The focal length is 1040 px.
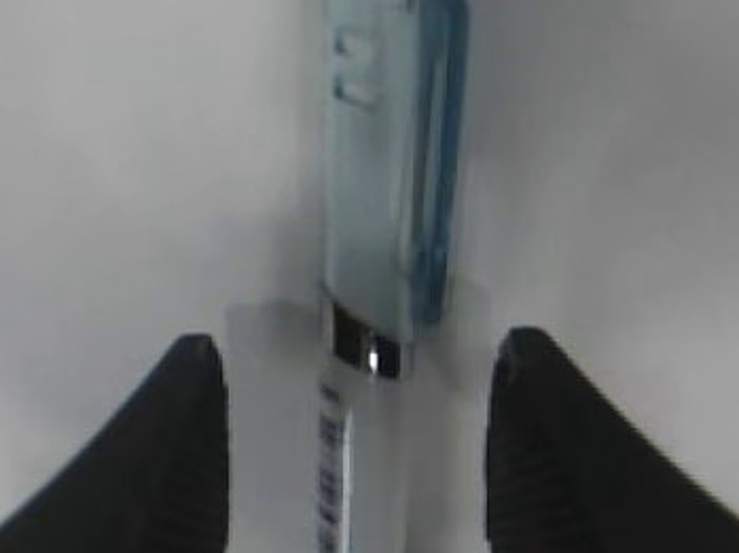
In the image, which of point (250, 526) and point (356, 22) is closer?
point (356, 22)

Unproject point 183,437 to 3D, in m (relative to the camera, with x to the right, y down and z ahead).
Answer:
(-0.017, 0.014, 0.096)

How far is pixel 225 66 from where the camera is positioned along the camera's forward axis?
118mm

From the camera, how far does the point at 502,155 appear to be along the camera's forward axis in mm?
121

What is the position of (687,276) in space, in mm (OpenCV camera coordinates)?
(38, 0, 128)

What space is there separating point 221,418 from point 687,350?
59 millimetres

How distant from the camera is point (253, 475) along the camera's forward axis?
141mm

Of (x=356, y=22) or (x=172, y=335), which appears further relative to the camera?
(x=172, y=335)

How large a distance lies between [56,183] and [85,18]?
0.069 feet

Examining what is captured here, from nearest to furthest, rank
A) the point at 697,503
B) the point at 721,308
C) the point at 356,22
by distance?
the point at 697,503
the point at 356,22
the point at 721,308

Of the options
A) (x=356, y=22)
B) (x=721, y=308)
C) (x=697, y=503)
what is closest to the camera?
(x=697, y=503)

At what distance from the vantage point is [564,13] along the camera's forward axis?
0.376ft

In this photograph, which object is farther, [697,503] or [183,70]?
[183,70]

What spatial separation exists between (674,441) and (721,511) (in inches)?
2.17

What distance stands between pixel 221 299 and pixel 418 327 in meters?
0.026

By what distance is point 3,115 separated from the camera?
0.122m

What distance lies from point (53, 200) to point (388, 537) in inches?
2.28

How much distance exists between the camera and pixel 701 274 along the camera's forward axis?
0.128 meters

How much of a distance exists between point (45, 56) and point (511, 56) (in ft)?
0.177

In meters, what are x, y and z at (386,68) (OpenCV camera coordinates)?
(0.002, -0.022, 0.108)

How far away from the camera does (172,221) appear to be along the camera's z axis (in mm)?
127

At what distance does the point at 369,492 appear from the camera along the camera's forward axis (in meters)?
0.129

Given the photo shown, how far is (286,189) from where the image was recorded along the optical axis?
0.124m
